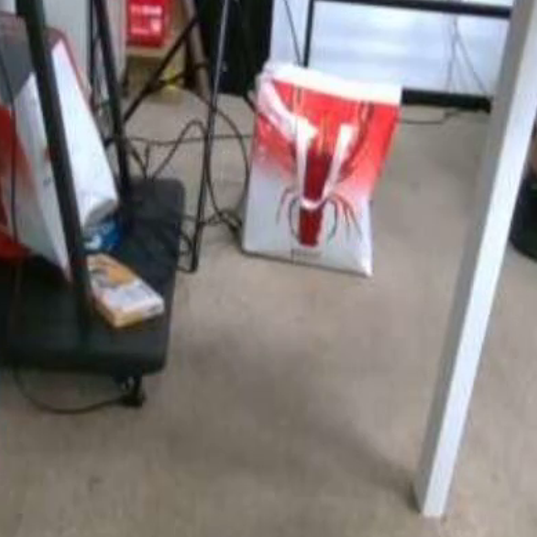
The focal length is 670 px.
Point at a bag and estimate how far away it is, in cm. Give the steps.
Position in the image: (326, 129)
Edges: (251, 157), (377, 178)
Size in the image = √((377 - 251)² + (178 - 157)²) = 128 px
Physical size ≈ 27.2 cm
Depth = focal length × physical size / size in the image = 670 × 27.2 / 128 = 142.4 cm
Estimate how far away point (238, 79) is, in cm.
276.7
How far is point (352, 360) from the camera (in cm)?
121.8
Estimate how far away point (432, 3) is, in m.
2.54
